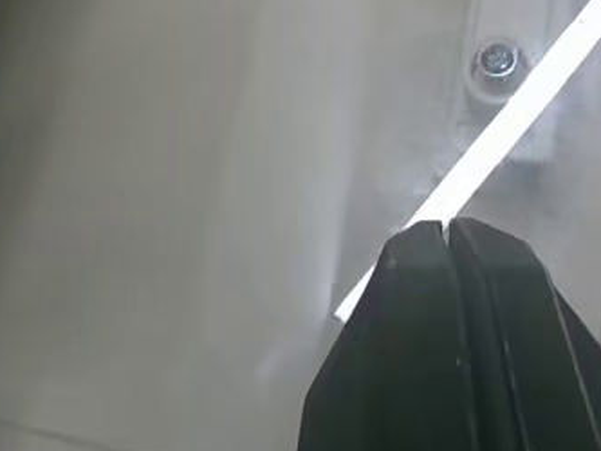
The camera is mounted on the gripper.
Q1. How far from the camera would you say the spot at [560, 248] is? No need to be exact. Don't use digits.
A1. one hundred twelve millimetres

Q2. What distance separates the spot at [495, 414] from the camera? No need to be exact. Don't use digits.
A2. fifty-nine millimetres

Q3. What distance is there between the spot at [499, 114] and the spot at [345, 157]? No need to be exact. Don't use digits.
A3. twenty-nine millimetres

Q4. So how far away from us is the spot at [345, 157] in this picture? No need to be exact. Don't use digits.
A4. one hundred thirty-three millimetres

